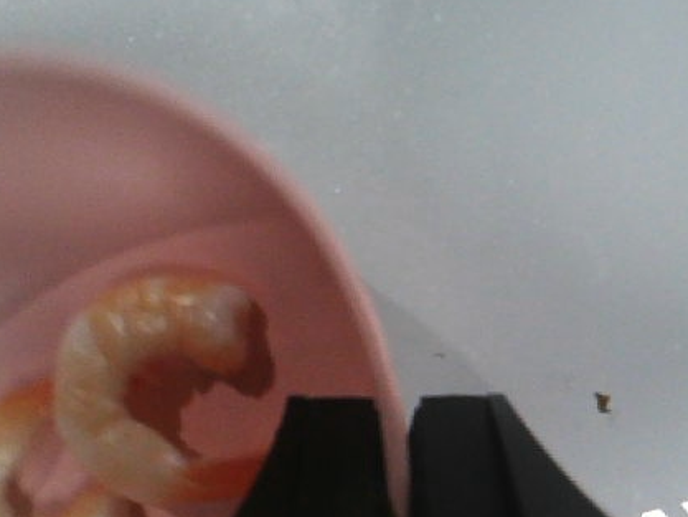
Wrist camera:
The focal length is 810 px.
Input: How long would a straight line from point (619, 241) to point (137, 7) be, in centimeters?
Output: Approx. 11.7 centimeters.
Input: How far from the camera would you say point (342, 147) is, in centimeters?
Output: Approx. 17.4 centimeters.
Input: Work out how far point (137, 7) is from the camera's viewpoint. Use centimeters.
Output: Approx. 18.4 centimeters.
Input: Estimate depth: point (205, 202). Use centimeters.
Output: Approx. 17.1 centimeters.
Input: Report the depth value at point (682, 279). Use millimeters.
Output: Approx. 159 millimeters.
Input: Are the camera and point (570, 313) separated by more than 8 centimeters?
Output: Yes.
